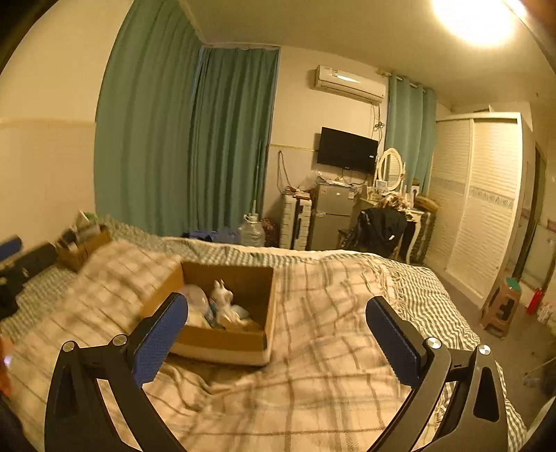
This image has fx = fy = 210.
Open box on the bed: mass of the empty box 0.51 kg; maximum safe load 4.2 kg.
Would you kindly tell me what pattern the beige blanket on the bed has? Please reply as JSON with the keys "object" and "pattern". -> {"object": "beige blanket", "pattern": "plaid"}
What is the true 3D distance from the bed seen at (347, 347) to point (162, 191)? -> 1.89 m
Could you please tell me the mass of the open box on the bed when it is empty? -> 0.51 kg
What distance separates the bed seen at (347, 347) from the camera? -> 0.29 m
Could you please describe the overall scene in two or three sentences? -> This is a bedroom seen from just above a bed, with an open cardboard box of pale items resting on the covers. Tall green curtains hang at the back, near a wall-mounted air conditioner, a dark screen and a dressing table with a mirror. A white wardrobe stands to the right, and dark gripper fingers reach in from the bottom of the view.
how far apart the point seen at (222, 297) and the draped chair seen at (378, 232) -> 1.30 m
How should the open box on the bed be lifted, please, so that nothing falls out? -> Keep it upright and support its base.
